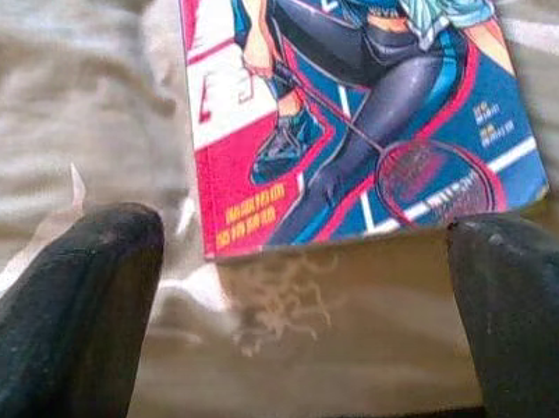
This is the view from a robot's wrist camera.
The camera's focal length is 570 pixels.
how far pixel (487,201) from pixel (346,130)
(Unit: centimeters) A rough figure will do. 7 centimeters
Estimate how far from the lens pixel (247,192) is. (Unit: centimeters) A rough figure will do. 26 centimeters
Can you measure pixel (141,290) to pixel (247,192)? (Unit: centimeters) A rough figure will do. 17 centimeters
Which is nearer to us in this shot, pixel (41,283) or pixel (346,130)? Pixel (41,283)
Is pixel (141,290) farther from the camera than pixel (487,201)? No
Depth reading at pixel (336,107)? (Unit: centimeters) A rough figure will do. 26 centimeters
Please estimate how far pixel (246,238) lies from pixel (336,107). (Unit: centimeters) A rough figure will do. 7 centimeters
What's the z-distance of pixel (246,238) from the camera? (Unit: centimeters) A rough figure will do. 25 centimeters
